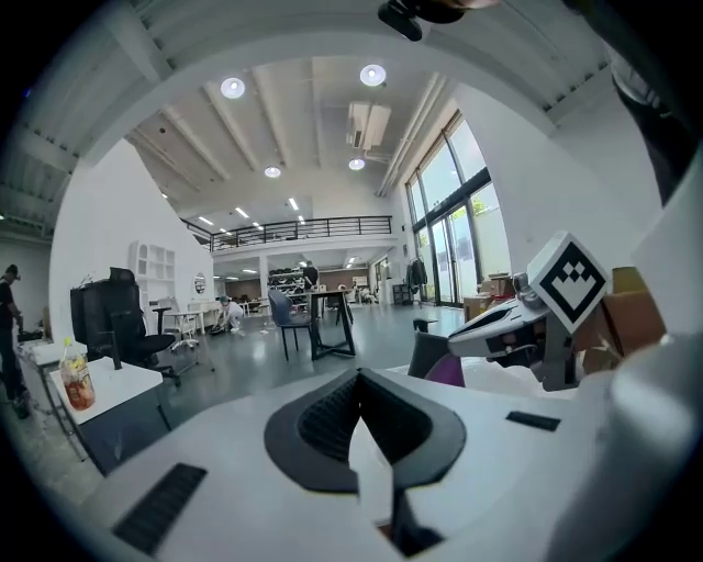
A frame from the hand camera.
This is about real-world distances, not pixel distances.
1. distance from point (x=335, y=272) to point (x=268, y=347)?
My estimate is 16.7ft.
2. Distance from camera to point (x=268, y=347): does it exceed 3ft?
yes
3. Out of point (x=464, y=173) and point (x=224, y=224), which is closer in?
Point (x=464, y=173) is nearer.
4. farther from camera: point (x=444, y=255) or point (x=356, y=199)?
Point (x=356, y=199) lies farther out.
